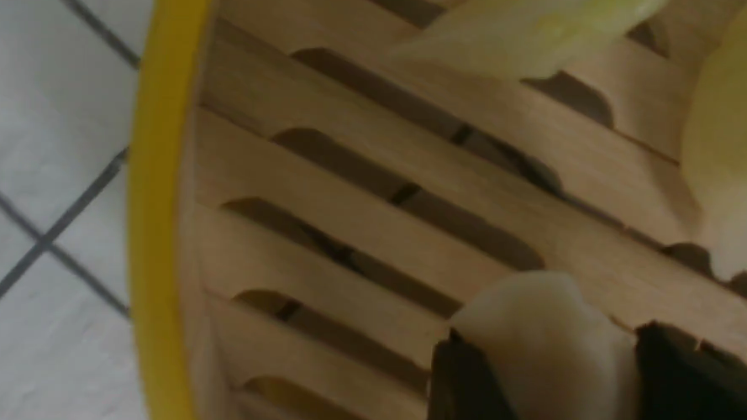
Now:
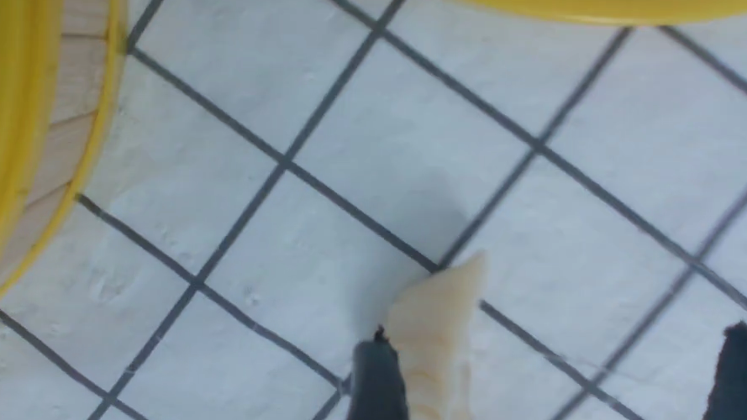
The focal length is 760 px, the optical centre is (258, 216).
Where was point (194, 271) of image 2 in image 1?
out of view
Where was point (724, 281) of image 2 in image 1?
out of view
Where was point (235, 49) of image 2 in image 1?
out of view
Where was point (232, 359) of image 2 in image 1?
out of view
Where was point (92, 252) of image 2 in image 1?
out of view
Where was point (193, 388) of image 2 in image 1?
out of view
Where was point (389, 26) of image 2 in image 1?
out of view
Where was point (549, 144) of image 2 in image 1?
out of view
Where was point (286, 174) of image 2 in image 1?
out of view
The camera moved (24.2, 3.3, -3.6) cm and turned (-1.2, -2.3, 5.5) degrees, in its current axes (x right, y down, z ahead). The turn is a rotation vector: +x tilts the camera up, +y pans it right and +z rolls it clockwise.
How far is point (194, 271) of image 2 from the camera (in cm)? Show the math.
In image 1: out of view, so can't triangulate
Depth: about 19.9 cm
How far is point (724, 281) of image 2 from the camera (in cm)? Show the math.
In image 1: out of view, so can't triangulate
Depth: about 19.1 cm
